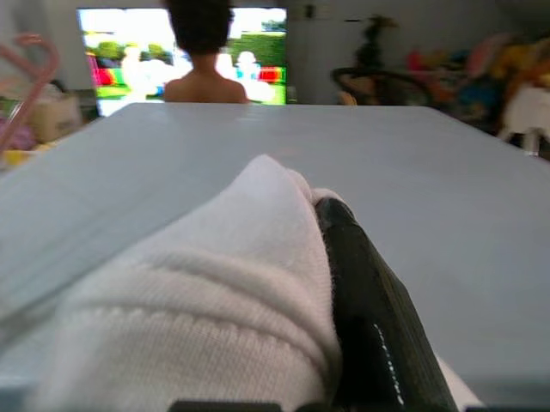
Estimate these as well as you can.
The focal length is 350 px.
how far is the spot @ (202, 51) from point (94, 368) in real life
[cm] No need to be exact. 101 cm
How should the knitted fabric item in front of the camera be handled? Grip a fold of the soft fabric gently and lift slowly so it doesn't snag or stretch.
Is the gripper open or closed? I can't tell, because the gripper's jaws aren't clearly visible in this photo.
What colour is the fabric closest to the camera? It is white or off-white.
